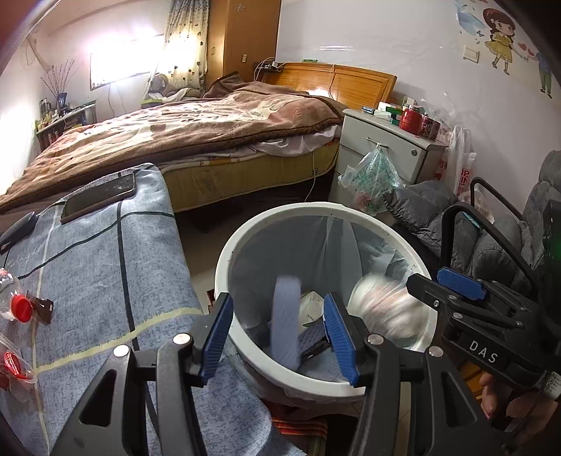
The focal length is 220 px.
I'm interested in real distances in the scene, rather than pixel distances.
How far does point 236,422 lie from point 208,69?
9.312 ft

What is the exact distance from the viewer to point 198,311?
0.174m

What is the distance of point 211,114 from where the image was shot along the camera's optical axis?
106.6cm

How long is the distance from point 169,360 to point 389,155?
833 mm

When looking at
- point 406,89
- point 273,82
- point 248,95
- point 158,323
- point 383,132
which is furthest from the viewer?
point 273,82

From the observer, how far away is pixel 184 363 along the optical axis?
65mm

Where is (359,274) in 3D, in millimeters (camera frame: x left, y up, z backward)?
(-126, -49, -316)

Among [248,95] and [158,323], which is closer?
[158,323]

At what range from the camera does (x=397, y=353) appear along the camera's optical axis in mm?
65

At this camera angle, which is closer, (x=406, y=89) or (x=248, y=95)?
(x=406, y=89)

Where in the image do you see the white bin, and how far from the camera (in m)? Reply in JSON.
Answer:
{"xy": [224, 259], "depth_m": 0.209}

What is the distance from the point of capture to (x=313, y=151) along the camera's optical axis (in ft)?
2.767

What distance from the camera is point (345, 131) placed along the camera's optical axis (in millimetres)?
785

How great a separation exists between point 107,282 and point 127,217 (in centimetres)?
9.7

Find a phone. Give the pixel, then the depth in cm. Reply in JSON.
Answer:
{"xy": [100, 198], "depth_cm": 26.7}

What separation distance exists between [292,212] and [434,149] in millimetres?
700

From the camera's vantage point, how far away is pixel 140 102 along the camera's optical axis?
5.724ft

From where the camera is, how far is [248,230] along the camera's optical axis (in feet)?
0.798

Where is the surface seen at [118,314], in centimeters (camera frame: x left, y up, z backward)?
(14.6, -6.5, -15.1)
